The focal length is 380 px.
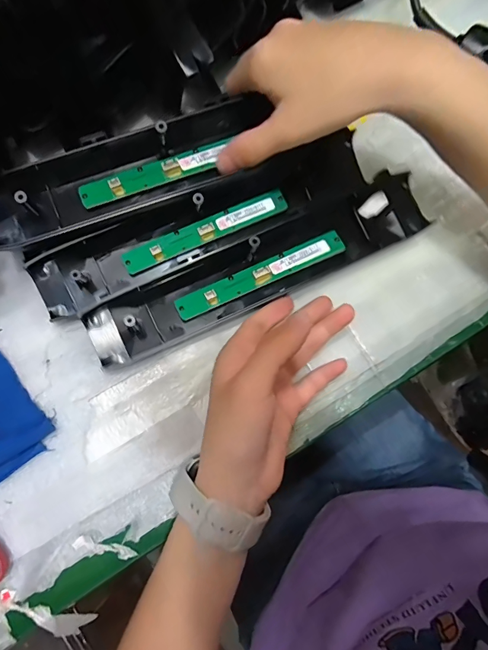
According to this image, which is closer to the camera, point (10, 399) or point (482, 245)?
point (10, 399)

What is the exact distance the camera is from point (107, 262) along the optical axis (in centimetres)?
30.6

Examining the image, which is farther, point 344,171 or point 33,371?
point 344,171

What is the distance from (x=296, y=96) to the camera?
25.4cm

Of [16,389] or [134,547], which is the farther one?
[16,389]

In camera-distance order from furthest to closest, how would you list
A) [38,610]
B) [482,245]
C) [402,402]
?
1. [402,402]
2. [482,245]
3. [38,610]

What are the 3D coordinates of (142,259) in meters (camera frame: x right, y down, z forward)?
(-0.081, -0.050, 0.302)

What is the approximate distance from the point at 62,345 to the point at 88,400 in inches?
1.97

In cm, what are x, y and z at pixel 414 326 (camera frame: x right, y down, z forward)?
(13.1, 0.3, 31.0)

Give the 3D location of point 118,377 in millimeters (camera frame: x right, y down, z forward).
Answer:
(-95, 40, 275)

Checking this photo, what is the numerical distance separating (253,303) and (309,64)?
14.8 centimetres

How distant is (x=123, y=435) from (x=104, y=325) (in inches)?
3.32

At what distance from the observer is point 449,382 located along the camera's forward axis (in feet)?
2.749

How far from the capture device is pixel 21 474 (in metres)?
0.251

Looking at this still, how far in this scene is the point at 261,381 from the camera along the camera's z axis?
211mm

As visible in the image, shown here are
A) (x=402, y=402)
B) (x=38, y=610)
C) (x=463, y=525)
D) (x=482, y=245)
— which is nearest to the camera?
(x=38, y=610)

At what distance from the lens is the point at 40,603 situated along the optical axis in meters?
0.231

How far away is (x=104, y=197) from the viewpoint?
28.2cm

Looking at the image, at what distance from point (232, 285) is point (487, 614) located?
258 millimetres

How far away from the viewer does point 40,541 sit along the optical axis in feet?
0.783

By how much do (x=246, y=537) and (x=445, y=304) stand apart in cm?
23.3

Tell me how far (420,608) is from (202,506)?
16.1 centimetres

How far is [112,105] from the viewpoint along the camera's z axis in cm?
32.0
